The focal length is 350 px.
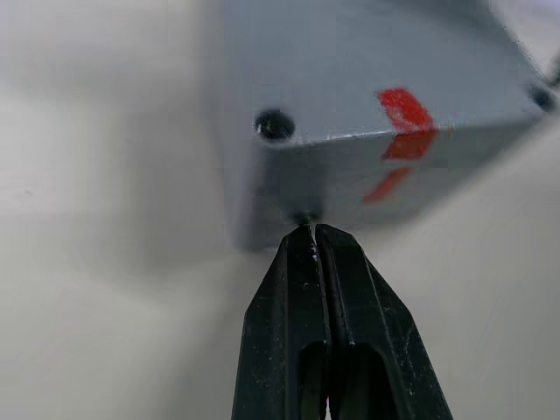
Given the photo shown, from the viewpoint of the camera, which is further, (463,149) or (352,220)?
(352,220)

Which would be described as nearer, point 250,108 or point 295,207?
point 250,108

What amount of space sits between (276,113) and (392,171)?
0.033 metres

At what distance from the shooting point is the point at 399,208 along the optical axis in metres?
0.106

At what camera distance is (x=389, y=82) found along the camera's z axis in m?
0.071

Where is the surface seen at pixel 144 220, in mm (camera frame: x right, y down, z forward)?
(-40, 3, 104)

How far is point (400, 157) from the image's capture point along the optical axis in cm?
7.6

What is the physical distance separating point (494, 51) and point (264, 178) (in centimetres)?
6.4

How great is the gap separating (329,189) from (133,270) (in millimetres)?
59

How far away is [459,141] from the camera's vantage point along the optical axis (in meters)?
0.076

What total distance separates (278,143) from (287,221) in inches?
1.45

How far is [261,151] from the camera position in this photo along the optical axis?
6.3 centimetres

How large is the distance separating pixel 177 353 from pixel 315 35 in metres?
0.084

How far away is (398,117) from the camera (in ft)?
0.222

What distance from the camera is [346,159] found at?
70mm

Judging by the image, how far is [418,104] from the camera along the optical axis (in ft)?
0.230

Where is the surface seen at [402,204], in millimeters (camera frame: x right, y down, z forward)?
(37, -2, 103)

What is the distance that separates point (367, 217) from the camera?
0.106m

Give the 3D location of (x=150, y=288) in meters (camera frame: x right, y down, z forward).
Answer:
(-0.036, 0.022, 0.095)
